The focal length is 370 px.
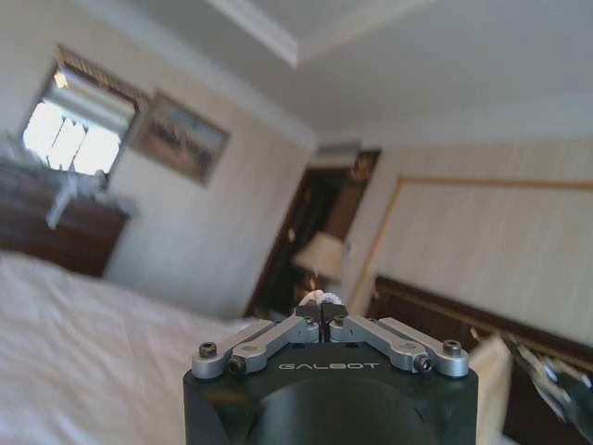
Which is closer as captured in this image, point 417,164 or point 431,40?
point 431,40

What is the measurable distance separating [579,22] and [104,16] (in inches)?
133.18

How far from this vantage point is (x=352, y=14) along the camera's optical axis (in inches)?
91.79

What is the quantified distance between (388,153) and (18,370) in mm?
2991

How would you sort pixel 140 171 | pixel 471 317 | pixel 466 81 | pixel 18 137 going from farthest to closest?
pixel 140 171, pixel 18 137, pixel 466 81, pixel 471 317

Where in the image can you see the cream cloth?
[493, 375]

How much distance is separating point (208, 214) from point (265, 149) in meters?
0.945

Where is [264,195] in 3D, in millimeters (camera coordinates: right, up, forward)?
(-380, 363, 4087)

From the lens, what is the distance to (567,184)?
77.27 inches

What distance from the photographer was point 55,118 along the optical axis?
9.761 ft

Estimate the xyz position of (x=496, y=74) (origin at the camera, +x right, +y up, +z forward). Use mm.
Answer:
(1198, 929, 2199)

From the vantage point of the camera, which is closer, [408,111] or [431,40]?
[431,40]

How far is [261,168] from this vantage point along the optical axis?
158.45 inches

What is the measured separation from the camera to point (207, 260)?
3.843 metres

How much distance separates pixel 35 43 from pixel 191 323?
2.780 meters

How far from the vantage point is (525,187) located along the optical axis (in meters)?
2.127

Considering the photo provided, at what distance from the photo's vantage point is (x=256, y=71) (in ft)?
11.057

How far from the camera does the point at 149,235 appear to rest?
11.530 feet
